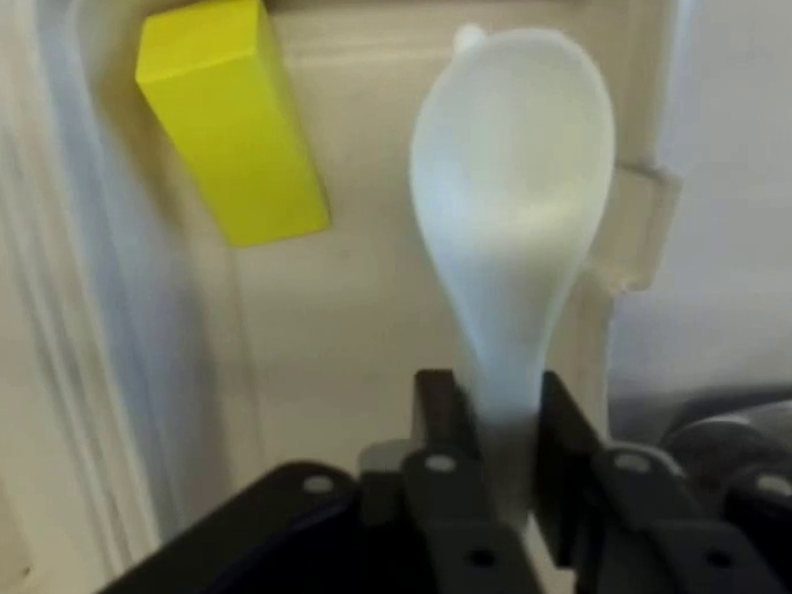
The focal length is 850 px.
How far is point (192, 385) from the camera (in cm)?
26.1
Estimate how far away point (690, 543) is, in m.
0.099
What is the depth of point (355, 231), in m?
0.238
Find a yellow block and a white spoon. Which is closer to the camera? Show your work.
Yellow block: at (212, 75), depth ≈ 18.1 cm
White spoon: at (515, 125), depth ≈ 14.4 cm
Compare the depths: 14.4 < 18.1
Closer: white spoon
